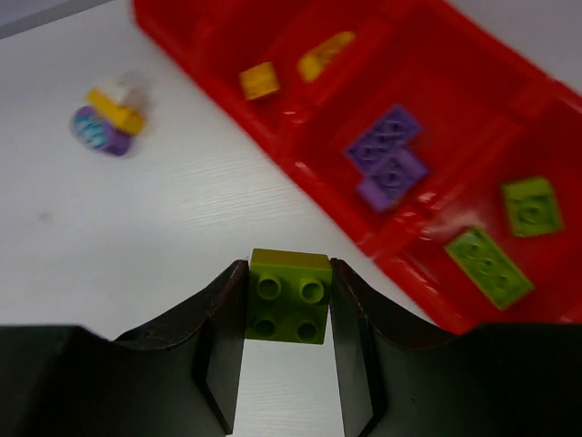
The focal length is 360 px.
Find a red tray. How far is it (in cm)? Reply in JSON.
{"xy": [500, 123], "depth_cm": 24.3}
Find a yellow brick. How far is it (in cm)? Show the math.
Position in the image: (259, 82)
Edge pixels: (242, 86), (276, 75)
Span in pixels = √((276 − 242)² + (86 − 75)²) = 36 px
Physical span ≈ 3.6 cm
Distance from the camera = focal length × physical span ÷ span in pixels = 360 × 3.6 ÷ 36 = 36.0 cm
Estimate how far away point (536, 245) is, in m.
0.30
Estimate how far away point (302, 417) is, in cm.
34.2
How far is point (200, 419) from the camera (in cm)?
7.4
